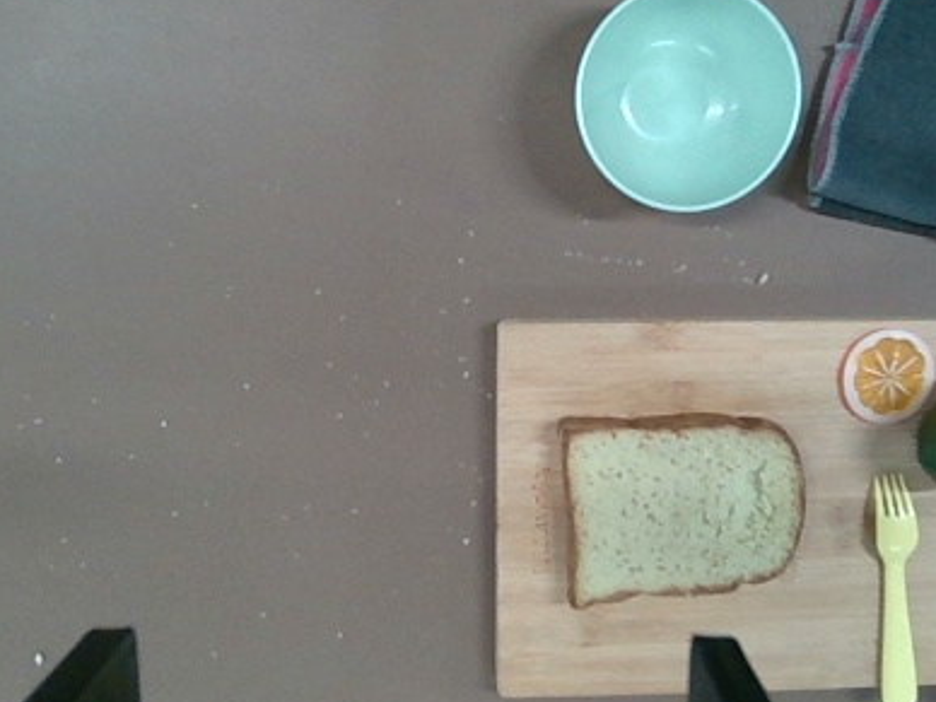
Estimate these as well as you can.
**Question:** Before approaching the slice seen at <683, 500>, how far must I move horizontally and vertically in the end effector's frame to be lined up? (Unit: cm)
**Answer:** Move 13.2 cm to the right and 9.1 cm down.

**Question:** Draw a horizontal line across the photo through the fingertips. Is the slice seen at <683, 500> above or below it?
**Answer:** The slice seen at <683, 500> appears above the fingertips in the photo.

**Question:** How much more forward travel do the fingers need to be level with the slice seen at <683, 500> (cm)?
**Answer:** About 37.4 cm along the axis.

